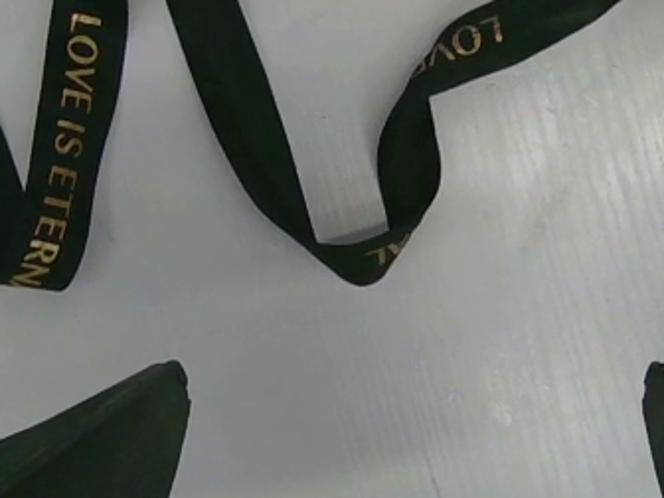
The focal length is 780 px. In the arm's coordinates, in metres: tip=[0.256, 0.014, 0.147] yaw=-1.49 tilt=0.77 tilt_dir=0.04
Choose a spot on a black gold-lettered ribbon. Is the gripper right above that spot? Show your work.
Black gold-lettered ribbon: pixel (24, 238)
Spot straight below the gripper: (403, 295)
Gap right in the image ≈ -0.123 m
Gap up in the image ≈ 0.022 m
Image right, in the arm's axes = (cos(yaw), sin(yaw)) = (cos(-1.49), sin(-1.49)) = (0.081, -0.997)
Image up, in the arm's axes = (-sin(yaw), cos(yaw)) = (0.997, 0.081)
Move = gap right * image right + gap up * image up = -0.123 * (0.081, -0.997) + 0.022 * (0.997, 0.081) = (0.012, 0.124) m
New position = tip + move = (0.256, 0.014) + (0.012, 0.124) = (0.268, 0.138) m
Distance to move = sqrt(0.012^2 + 0.124^2) = 0.125 m
Lined up (within 0.02 m)? 0.125 >= 0.02, so no
